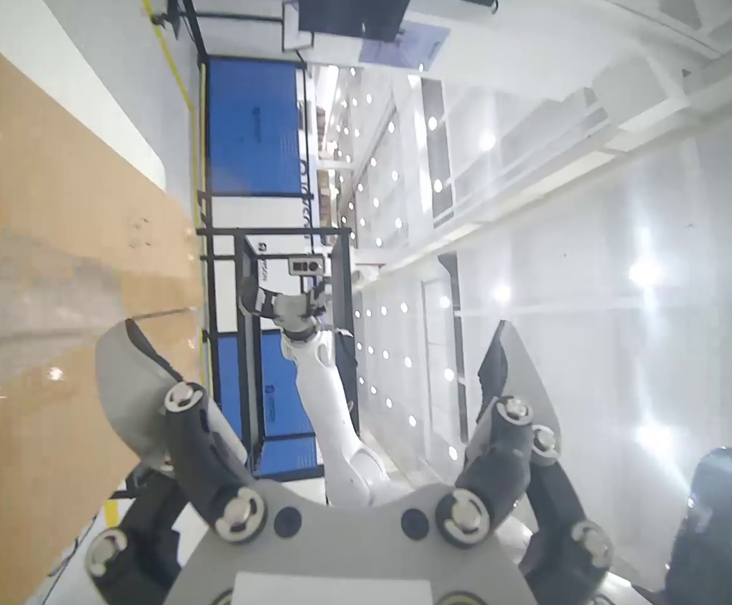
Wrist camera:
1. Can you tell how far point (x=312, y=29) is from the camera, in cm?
229.8 centimeters
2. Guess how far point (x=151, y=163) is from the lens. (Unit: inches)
23.8 inches
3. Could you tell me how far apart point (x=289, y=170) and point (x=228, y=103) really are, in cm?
91.8 centimeters
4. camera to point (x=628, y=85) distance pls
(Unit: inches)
144.6 inches
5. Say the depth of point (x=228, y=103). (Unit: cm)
302.7 centimeters
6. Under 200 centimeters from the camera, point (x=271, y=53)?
nope
